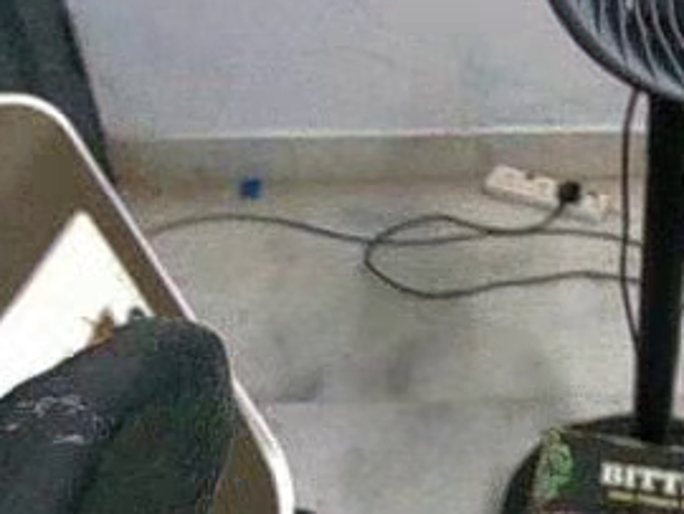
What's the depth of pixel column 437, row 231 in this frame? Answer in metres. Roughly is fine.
1.38 m

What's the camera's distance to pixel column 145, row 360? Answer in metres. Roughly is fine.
0.09 m

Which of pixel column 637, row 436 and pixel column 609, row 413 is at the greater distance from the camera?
Pixel column 609, row 413

